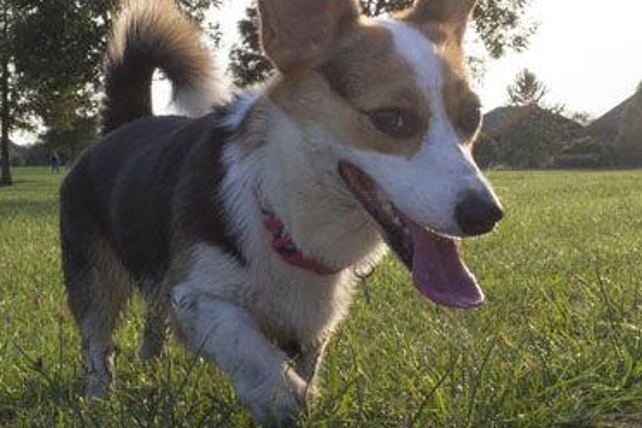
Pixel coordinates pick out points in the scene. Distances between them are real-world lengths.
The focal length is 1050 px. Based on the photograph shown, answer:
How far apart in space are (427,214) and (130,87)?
8.88ft

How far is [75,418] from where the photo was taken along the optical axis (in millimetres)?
2777

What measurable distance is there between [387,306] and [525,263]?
2.12 metres

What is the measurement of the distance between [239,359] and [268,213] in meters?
0.50

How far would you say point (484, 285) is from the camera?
629 centimetres

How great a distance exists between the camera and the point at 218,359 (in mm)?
3028

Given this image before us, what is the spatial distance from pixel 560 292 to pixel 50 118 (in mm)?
39282

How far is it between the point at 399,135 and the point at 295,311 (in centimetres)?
66

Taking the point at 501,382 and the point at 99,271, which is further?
the point at 99,271

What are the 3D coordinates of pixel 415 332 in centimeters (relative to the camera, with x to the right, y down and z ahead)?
(42, 52, 469)

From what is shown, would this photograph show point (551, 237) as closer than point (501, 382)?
No

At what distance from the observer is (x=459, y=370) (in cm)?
329

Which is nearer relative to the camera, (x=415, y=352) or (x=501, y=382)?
(x=501, y=382)

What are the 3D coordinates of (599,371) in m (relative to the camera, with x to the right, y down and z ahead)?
(0.94, 0.53, 3.58)

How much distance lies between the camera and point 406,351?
13.0 feet

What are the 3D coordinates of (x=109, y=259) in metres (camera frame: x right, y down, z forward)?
(-0.88, 0.19, 4.40)

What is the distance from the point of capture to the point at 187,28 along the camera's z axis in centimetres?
507

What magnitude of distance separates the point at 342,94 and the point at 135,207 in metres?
1.10

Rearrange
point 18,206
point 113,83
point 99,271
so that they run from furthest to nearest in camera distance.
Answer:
point 18,206 → point 113,83 → point 99,271

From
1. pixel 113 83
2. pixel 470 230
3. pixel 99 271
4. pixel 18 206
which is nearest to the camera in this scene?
pixel 470 230

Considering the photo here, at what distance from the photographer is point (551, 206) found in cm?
1549

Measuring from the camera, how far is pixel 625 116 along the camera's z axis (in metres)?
74.5

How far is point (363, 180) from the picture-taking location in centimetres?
315
